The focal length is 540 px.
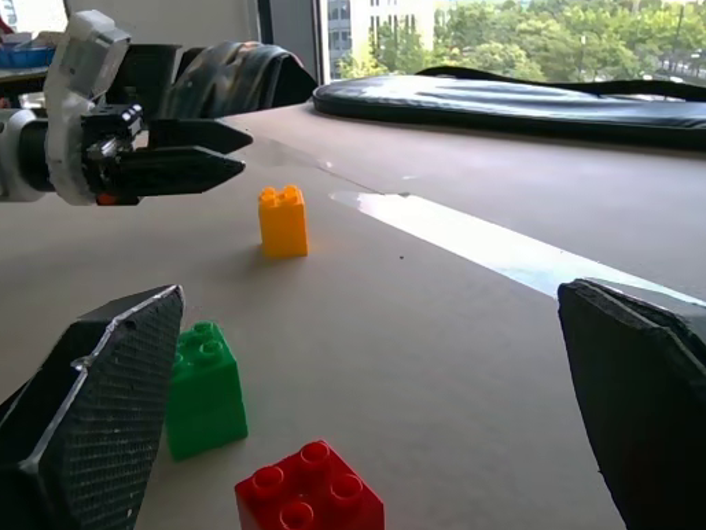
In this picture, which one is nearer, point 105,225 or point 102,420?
point 102,420

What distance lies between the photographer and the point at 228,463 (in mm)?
212

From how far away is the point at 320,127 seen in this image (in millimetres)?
720

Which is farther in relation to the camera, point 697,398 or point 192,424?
point 192,424

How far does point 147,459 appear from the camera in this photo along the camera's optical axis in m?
0.08

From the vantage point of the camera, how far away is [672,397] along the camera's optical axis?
7.0 cm

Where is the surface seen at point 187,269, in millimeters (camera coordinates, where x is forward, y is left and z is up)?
(356, 110, -3)

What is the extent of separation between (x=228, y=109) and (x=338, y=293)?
82.3 centimetres

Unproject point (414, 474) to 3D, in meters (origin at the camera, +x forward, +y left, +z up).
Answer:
(0.202, -0.022, -0.076)

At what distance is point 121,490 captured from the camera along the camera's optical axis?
2.90 inches

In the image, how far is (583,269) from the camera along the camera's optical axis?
0.33 metres

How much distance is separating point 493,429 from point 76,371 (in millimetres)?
184

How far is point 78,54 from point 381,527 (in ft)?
1.00

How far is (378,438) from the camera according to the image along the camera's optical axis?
8.58 inches

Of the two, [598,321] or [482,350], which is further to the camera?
[482,350]

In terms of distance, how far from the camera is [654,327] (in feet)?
0.25

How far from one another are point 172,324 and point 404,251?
0.28 metres

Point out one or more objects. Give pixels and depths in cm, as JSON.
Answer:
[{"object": "red cube", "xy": [309, 510], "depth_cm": 14.5}]
